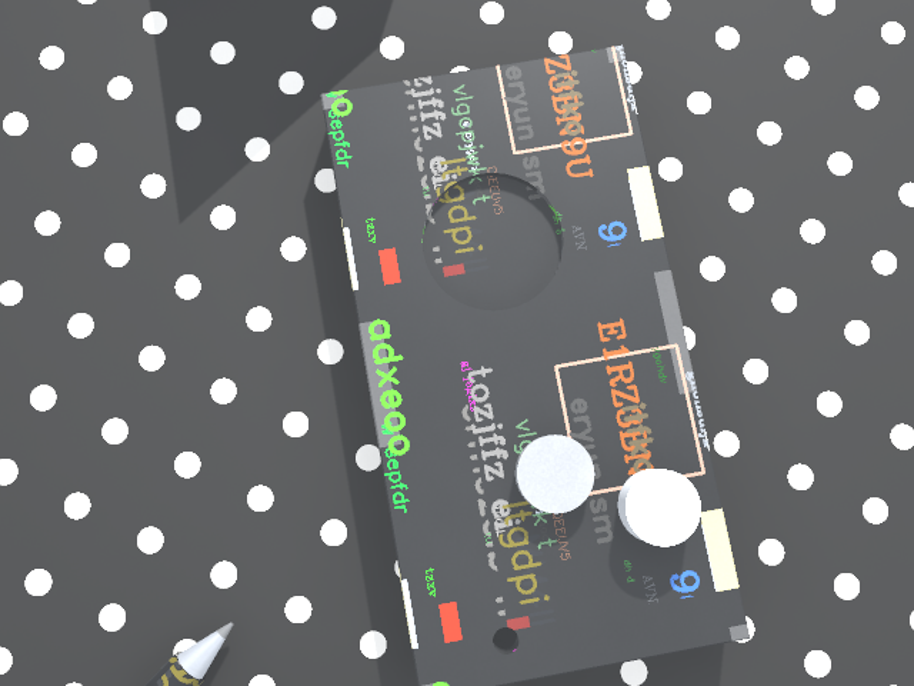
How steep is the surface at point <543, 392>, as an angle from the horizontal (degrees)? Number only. 0
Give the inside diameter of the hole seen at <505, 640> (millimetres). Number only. 7
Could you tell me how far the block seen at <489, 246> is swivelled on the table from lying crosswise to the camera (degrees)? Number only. 80
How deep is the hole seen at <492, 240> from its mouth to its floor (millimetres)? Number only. 3
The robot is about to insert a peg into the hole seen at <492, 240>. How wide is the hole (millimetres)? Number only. 43
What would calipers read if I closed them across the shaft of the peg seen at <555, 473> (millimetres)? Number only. 22
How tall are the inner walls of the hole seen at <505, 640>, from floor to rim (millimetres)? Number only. 7
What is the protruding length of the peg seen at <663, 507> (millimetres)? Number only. 11
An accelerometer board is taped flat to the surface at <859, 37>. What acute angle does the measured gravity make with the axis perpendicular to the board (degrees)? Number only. 0
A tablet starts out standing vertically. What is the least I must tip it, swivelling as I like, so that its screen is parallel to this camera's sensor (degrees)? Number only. 82
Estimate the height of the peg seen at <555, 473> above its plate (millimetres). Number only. 7
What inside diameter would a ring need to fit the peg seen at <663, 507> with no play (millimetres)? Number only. 21
